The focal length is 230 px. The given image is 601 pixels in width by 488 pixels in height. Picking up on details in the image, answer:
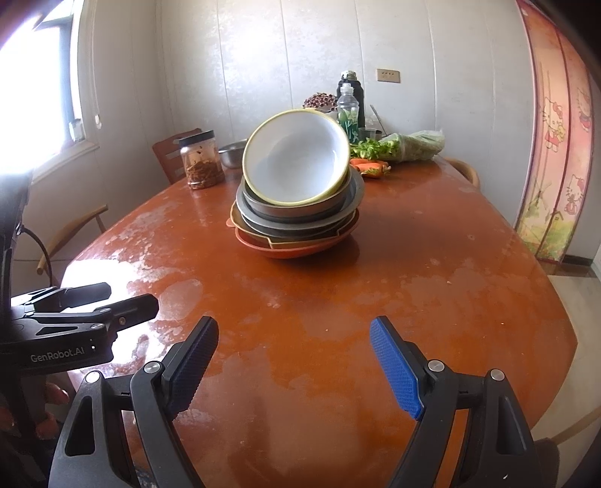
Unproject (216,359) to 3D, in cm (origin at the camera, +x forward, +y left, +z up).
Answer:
(16.2, 6.3, -8.1)

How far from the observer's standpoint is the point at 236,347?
0.17 meters

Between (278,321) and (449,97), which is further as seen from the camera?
(449,97)

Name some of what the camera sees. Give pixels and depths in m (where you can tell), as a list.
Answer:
- white bowl (296,167): 0.243 m
- clear bottle (347,111)

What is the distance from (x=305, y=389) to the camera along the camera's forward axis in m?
0.14

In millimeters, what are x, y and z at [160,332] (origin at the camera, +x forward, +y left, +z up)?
(184, 128, -72)

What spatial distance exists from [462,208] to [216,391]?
1.454 feet

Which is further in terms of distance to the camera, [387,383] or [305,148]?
[305,148]

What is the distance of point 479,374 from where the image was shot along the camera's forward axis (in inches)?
4.66

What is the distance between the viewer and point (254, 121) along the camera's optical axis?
46.19 inches

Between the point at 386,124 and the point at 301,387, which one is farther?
the point at 386,124

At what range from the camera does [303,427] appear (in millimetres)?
117

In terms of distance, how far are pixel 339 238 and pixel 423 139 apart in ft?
1.82

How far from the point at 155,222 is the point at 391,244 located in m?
0.42

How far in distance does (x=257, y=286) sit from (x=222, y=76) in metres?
1.41

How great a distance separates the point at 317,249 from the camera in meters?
0.23

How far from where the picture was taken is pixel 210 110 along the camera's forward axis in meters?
1.17

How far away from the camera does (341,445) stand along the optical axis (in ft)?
0.34
